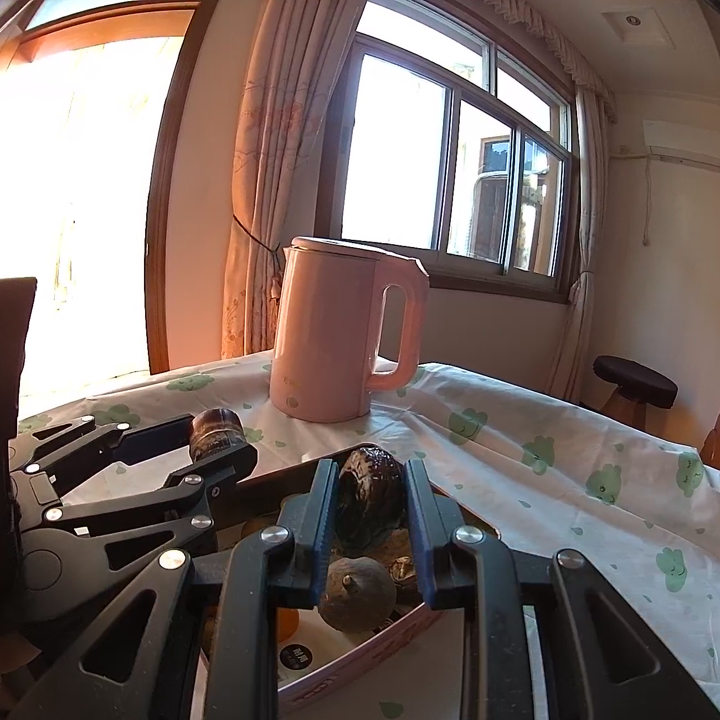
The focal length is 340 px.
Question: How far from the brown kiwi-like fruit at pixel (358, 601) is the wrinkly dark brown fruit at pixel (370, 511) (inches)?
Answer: 4 in

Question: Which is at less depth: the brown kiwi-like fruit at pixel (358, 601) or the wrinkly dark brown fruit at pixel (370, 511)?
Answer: The wrinkly dark brown fruit

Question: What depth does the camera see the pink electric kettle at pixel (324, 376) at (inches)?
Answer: 16 in

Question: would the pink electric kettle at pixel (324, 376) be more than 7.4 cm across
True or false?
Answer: True

